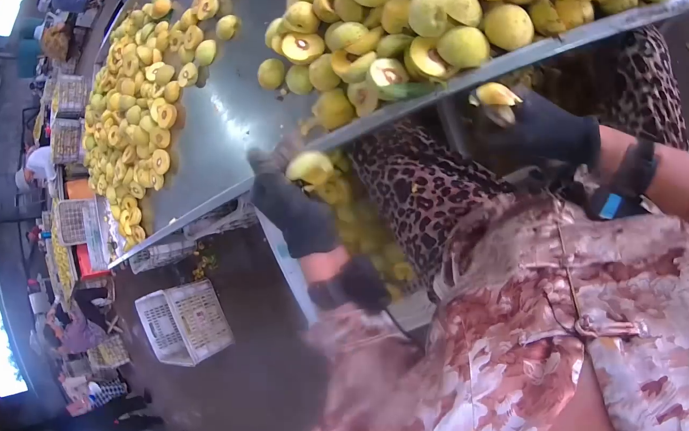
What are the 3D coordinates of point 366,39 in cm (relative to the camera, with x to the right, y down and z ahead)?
(2.3, -24.2, 41.1)

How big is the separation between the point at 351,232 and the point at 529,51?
0.642 m

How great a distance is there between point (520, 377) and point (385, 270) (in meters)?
0.779

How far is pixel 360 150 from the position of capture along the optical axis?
53.3 centimetres

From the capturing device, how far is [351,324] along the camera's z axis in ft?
1.205

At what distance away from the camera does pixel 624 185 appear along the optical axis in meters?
0.232

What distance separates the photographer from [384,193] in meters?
0.522

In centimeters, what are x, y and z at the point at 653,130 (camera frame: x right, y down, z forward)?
(37.8, -9.5, 26.2)

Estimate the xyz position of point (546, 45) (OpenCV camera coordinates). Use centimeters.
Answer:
(23.6, -20.2, 29.9)

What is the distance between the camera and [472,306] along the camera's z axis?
212 mm

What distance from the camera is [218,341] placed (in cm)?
128.3

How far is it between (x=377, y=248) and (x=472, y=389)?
743mm

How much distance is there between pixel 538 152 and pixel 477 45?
0.154m

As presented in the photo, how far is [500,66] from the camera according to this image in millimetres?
333

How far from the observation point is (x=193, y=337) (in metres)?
1.199

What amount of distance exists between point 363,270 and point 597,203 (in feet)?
0.883

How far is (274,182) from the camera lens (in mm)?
370

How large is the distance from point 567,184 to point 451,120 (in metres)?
0.237
